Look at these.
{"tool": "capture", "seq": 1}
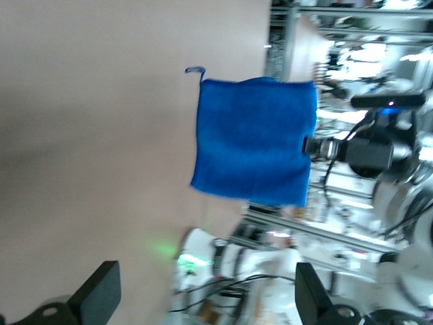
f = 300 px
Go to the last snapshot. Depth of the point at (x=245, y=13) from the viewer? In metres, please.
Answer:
About 1.127 metres
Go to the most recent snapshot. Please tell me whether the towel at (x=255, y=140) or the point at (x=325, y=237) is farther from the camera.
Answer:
The point at (x=325, y=237)
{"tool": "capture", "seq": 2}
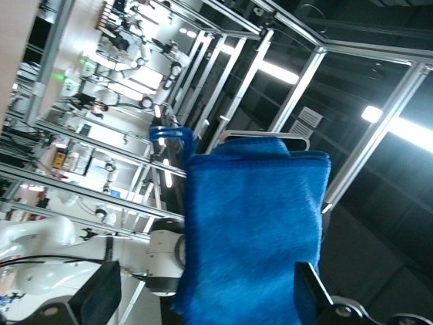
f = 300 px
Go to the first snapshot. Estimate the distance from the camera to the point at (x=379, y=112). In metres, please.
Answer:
About 0.441 metres
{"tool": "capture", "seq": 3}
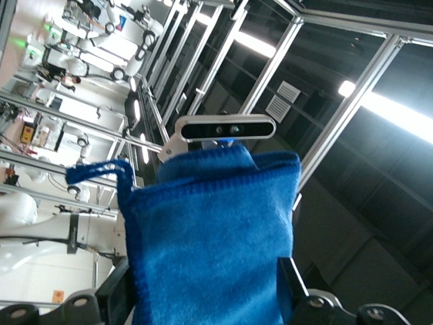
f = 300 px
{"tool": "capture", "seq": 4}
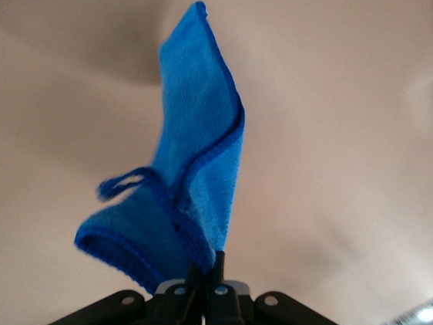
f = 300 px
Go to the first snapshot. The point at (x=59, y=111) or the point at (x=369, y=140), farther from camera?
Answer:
The point at (x=59, y=111)
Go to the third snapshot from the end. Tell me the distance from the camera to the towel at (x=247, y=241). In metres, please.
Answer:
About 0.176 metres
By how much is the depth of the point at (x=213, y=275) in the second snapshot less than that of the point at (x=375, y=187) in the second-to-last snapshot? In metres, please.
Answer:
2.270 metres
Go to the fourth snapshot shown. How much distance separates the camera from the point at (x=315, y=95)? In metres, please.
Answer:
About 0.486 metres
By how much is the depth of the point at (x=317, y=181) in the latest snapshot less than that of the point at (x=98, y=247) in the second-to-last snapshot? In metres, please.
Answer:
0.208 metres
